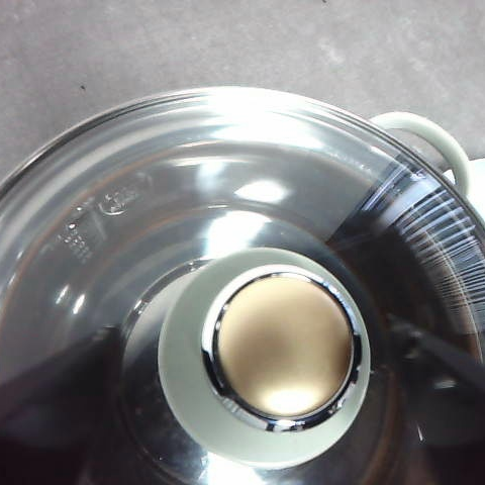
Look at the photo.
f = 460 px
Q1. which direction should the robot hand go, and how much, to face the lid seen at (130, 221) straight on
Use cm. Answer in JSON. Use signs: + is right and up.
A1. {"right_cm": -6.1, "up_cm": 0.3}

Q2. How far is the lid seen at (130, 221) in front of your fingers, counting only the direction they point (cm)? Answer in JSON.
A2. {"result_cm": 9.7}

